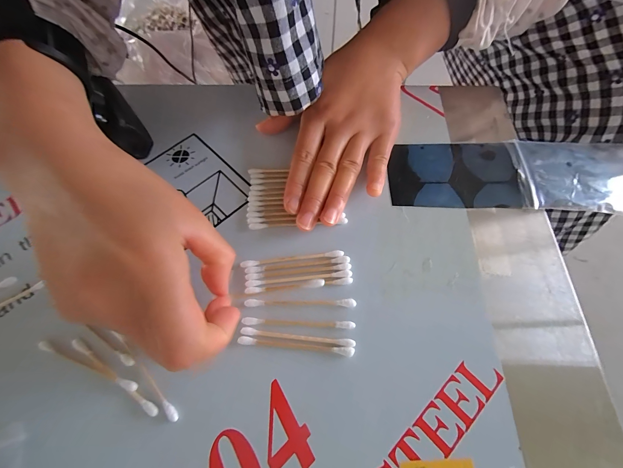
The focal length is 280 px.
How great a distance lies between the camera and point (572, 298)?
0.598ft

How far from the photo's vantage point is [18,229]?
8.22 inches

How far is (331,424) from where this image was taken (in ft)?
0.514

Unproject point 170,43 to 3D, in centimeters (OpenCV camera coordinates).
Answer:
(-27.3, -36.9, 53.7)

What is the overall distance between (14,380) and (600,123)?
0.479 meters

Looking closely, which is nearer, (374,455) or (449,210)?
(374,455)

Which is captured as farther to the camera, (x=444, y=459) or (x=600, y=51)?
(x=600, y=51)

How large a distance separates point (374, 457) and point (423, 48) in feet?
0.938

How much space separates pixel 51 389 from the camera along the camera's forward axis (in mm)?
168

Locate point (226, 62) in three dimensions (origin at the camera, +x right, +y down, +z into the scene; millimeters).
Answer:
(-85, -171, 276)

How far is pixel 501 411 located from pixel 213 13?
0.336 metres

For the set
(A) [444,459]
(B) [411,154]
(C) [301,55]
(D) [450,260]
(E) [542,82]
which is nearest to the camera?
(A) [444,459]

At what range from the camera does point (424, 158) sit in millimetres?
230

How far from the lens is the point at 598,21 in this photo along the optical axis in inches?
9.14

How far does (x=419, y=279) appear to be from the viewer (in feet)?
0.624

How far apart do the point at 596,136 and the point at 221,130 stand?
33.5cm

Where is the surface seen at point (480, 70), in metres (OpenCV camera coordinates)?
(0.208, -0.200, 0.340)

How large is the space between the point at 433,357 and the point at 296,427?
91 mm

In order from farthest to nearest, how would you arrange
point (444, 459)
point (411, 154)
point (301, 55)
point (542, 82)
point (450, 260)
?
point (542, 82), point (411, 154), point (450, 260), point (301, 55), point (444, 459)

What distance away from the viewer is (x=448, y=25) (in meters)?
0.219

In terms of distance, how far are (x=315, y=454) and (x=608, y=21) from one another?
0.390m

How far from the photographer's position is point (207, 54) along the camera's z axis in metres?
0.609

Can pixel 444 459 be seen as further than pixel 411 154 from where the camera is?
No
